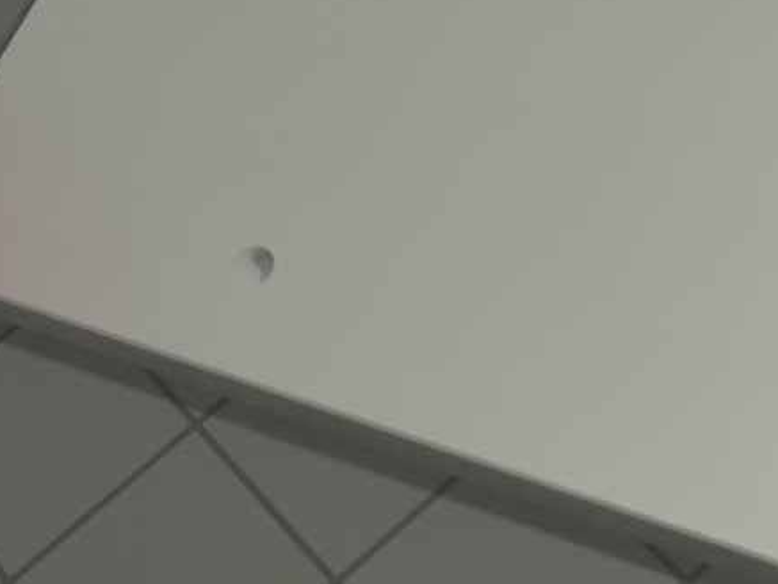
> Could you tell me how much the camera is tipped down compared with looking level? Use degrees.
57°
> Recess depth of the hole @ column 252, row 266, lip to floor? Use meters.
0.003 metres
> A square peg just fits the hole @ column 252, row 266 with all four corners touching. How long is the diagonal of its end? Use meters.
0.006 metres
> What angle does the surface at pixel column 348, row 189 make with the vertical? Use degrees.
90°
